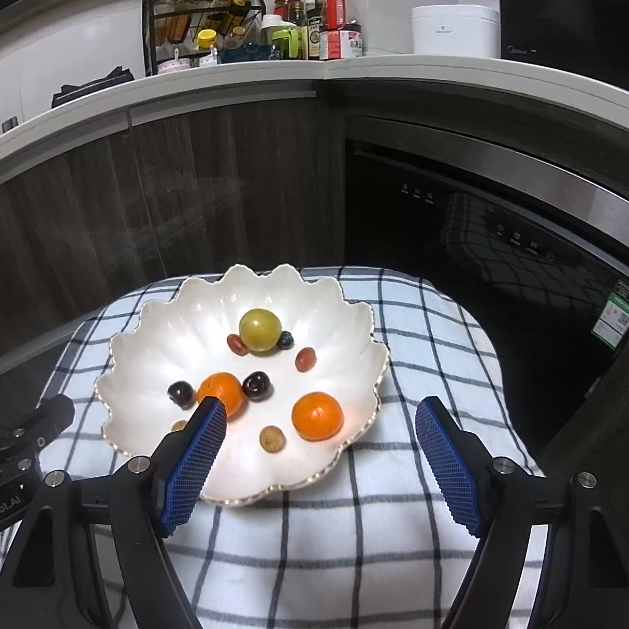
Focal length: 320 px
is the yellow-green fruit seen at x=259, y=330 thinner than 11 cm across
yes
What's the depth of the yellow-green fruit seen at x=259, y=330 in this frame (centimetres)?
33.8 cm from the camera.
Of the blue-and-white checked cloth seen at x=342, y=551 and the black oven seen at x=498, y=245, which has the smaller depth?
The blue-and-white checked cloth, it seems.
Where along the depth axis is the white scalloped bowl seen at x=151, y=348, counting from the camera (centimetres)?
Depth: 32.9 cm.
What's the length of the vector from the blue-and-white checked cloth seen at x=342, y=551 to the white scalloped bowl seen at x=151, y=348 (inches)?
About 11.3 in.
